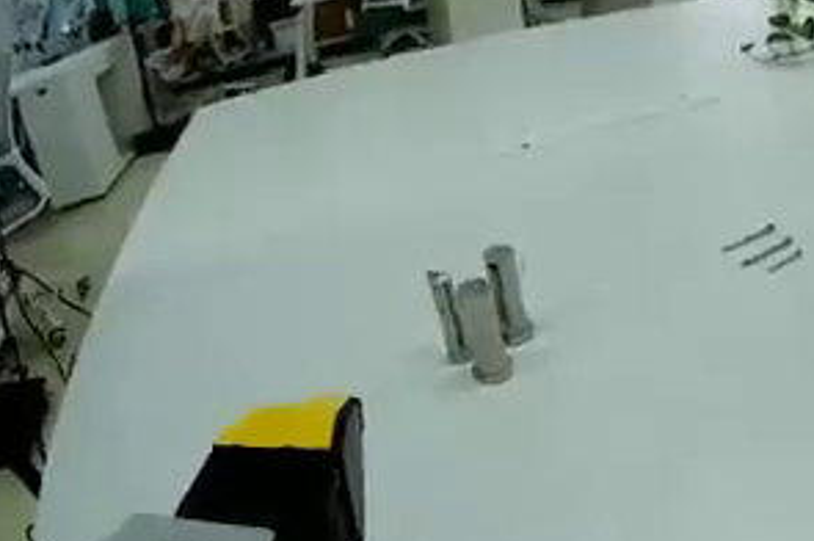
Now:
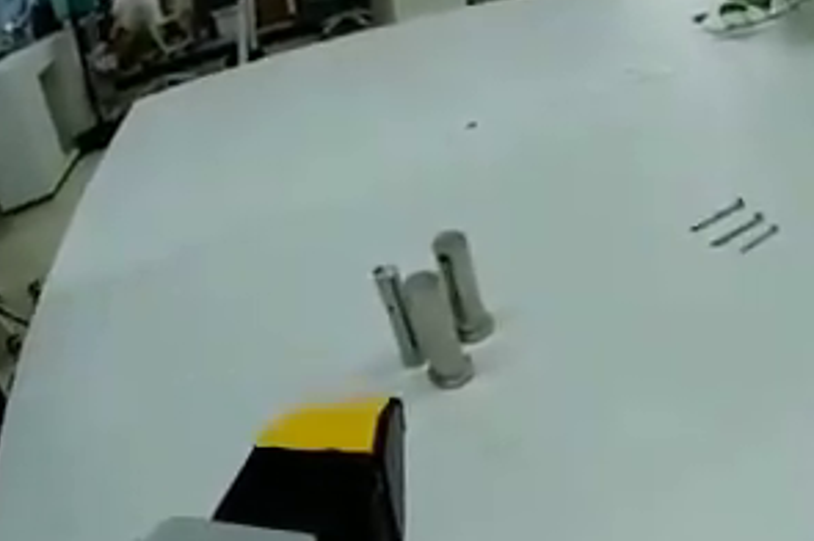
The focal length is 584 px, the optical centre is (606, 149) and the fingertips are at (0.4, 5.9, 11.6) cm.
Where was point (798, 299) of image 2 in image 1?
out of view
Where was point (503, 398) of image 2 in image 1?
[545, 397]
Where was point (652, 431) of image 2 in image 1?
[677, 431]
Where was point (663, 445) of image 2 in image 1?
[686, 443]
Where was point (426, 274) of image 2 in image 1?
[477, 281]
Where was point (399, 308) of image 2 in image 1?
[450, 310]
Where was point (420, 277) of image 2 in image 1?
[472, 284]
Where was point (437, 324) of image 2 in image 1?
[484, 327]
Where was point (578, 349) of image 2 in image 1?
[612, 355]
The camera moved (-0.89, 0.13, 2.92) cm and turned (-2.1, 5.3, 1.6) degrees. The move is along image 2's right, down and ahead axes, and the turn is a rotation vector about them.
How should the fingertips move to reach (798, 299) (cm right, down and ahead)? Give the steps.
In image 1: out of view, so can't triangulate
Estimated depth ~ 33.1 cm
Right of the camera ~ 11.6 cm
Down from the camera ~ 9.1 cm
From the fingertips = (right, down, depth) - fingertips = (11.6, 9.1, 33.1) - (0.4, 5.9, 11.6) = (11.2, 3.2, 21.5) cm
Would closing now pinch that exact spot? no
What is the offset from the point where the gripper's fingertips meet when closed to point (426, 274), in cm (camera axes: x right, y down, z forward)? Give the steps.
In image 1: (477, 281)
Lens distortion: small
Without the rotation = (477, 281) rotated by (2.1, -5.3, -1.6) degrees = (424, 266)
Shift in y = 266 - 274 = -8 px, too small to triangulate
Estimated depth ~ 27.0 cm
Right of the camera ~ -8.8 cm
Down from the camera ~ 6.1 cm
From the fingertips = (right, down, depth) - fingertips = (-8.8, 6.1, 27.0) - (0.4, 5.9, 11.6) = (-9.2, 0.2, 15.4) cm
Would closing now pinch that exact spot? no
